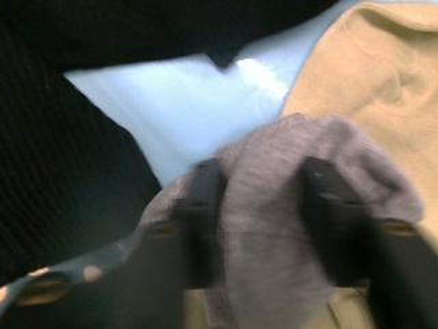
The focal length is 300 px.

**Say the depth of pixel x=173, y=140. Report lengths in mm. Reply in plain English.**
The z-distance from the camera to pixel x=173, y=140 is 123 millimetres.

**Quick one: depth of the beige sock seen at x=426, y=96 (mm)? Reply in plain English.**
The distance from the camera to the beige sock seen at x=426, y=96 is 109 millimetres.

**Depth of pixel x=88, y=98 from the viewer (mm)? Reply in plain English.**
The image puts pixel x=88, y=98 at a depth of 120 millimetres.

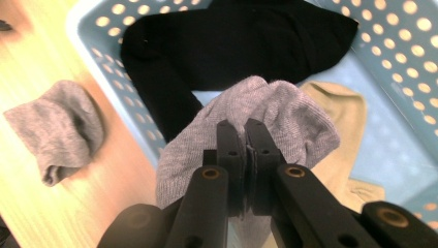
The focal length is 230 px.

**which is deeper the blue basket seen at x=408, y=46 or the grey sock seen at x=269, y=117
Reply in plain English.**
For the blue basket seen at x=408, y=46 versus the grey sock seen at x=269, y=117, the deeper object is the blue basket.

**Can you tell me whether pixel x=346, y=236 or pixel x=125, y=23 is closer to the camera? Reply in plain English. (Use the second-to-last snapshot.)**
Comparing how far pixel x=346, y=236 and pixel x=125, y=23 are from the camera, the nearer is pixel x=346, y=236.

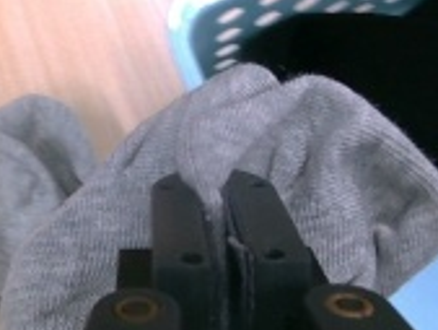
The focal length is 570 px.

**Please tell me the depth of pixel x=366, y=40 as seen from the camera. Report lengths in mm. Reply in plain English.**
By my estimate, pixel x=366, y=40 is 242 millimetres from the camera.

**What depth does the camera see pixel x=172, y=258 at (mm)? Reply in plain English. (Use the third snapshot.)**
From where the picture was taken, pixel x=172, y=258 is about 80 millimetres away.

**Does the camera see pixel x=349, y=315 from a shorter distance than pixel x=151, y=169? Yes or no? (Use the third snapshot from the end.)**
Yes.

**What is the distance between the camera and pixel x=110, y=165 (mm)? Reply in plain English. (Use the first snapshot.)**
Pixel x=110, y=165 lies at roughly 118 millimetres from the camera.

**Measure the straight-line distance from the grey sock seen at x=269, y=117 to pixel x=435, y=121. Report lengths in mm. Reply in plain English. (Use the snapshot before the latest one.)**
Pixel x=435, y=121 lies at a distance from the grey sock seen at x=269, y=117 of about 173 millimetres.

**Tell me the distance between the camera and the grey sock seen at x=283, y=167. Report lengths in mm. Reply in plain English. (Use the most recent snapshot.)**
The grey sock seen at x=283, y=167 has a depth from the camera of 128 millimetres.

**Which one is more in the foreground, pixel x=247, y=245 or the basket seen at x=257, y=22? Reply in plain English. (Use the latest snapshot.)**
Out of pixel x=247, y=245 and the basket seen at x=257, y=22, closest to the camera is pixel x=247, y=245.

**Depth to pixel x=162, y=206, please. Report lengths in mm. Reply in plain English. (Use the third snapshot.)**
The distance from the camera to pixel x=162, y=206 is 97 millimetres.

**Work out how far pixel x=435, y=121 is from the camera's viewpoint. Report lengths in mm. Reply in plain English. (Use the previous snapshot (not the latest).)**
The distance from the camera to pixel x=435, y=121 is 191 millimetres.

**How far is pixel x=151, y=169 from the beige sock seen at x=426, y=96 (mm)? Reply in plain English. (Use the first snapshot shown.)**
Pixel x=151, y=169 and the beige sock seen at x=426, y=96 sit about 111 millimetres from each other.

